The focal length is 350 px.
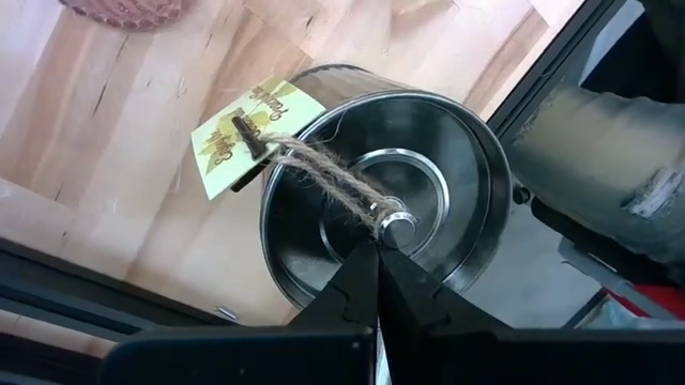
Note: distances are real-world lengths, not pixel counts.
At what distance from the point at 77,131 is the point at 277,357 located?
0.19 metres

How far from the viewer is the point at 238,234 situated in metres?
0.21

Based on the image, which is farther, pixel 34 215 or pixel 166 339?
pixel 34 215

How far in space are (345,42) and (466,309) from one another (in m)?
0.14

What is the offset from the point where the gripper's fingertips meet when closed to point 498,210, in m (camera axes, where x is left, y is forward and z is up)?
(-0.048, 0.021, 0.013)

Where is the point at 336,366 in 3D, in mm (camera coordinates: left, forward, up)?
(1, 36, -18)

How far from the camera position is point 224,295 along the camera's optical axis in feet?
0.74

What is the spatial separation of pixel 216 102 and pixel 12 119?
9.2cm

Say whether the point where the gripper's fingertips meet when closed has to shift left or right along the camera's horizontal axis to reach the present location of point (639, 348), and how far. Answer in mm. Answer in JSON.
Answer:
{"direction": "right", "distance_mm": 20}

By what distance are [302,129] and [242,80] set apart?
3.28 inches

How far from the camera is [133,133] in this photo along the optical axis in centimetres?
17.2

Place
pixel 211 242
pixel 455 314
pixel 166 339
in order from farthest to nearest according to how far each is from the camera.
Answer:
pixel 211 242 → pixel 455 314 → pixel 166 339

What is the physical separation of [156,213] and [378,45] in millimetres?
150

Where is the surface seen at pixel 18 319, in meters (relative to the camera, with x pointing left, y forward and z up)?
(0.182, 0.192, -0.069)

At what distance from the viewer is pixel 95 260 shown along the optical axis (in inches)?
7.81

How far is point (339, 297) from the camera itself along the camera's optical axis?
2.70 inches

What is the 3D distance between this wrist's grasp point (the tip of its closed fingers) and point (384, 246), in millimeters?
9

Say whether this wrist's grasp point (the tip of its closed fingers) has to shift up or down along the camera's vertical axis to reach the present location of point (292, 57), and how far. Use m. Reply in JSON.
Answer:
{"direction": "up", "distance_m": 0.086}

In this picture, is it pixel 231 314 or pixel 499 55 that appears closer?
pixel 499 55

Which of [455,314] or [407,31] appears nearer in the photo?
[455,314]

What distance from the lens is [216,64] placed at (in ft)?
0.54

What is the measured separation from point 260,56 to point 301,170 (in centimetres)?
8.7

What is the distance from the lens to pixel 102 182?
0.589ft

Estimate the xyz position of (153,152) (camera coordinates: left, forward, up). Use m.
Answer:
(0.099, 0.178, 0.022)

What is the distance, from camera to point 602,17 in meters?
0.18

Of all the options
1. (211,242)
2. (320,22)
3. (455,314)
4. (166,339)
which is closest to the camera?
(166,339)

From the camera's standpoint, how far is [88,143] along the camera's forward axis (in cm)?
17.0
